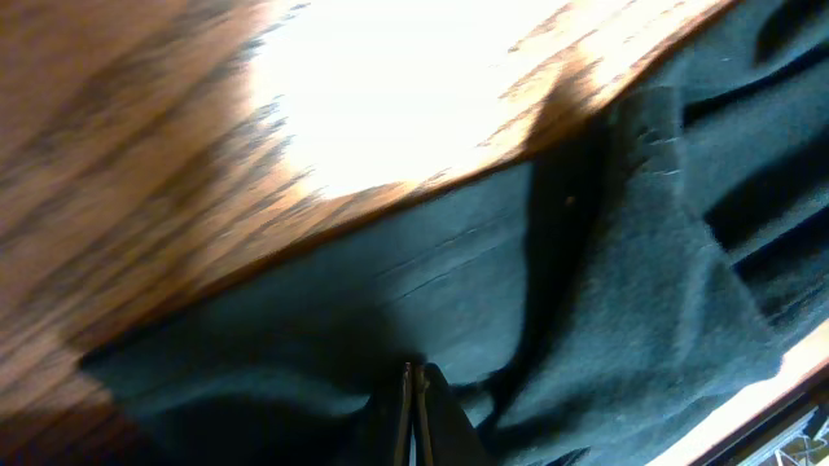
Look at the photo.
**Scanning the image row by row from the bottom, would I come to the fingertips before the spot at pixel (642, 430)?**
No.

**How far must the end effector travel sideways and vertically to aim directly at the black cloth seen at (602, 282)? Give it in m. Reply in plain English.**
Lining up the fingers on the black cloth seen at (602, 282) means moving them 0.040 m right and 0.024 m up.

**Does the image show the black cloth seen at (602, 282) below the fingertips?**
No.

